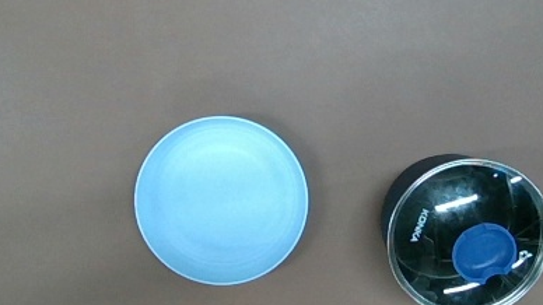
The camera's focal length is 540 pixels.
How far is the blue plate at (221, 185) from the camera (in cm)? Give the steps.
Actual size ≈ 20.0 cm
Edges: (135, 200), (307, 200)
Size in the image = 307 - 135 = 172 px
Distance = focal length * actual size / size in the image = 540 * 20.0 / 172 = 62.8 cm
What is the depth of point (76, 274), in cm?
66.9
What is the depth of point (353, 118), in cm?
63.6
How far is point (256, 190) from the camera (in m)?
0.64
